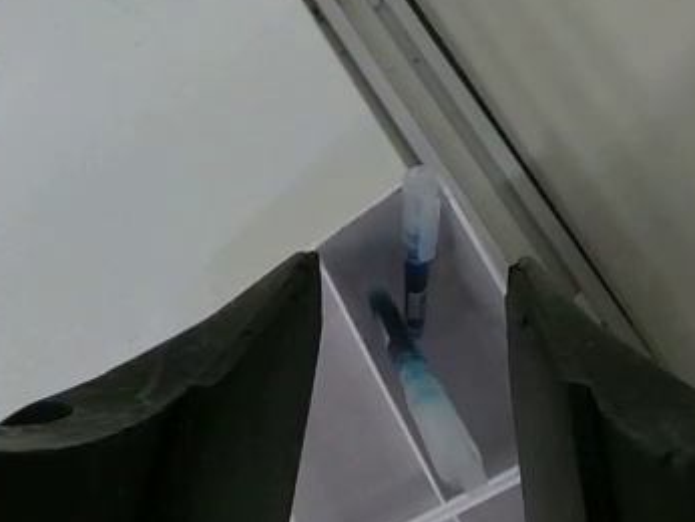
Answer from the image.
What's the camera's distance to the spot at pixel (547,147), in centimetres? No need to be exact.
36 cm
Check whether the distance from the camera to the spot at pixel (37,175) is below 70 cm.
yep
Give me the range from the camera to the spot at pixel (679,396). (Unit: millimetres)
81 mm
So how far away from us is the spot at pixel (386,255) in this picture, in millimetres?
291 mm
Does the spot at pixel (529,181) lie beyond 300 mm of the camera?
yep
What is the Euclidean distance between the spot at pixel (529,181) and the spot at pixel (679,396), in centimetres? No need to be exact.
36 cm
